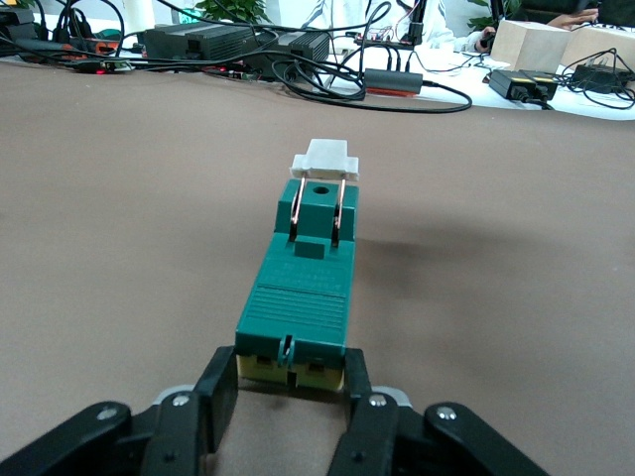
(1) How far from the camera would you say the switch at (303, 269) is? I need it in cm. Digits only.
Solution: 18
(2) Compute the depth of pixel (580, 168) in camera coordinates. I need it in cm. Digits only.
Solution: 39
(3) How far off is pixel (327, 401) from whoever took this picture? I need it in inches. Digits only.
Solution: 6
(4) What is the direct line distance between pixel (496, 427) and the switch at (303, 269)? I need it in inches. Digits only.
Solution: 4
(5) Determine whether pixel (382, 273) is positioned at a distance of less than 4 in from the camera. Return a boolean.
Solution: False
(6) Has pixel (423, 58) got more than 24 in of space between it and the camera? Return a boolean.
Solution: True
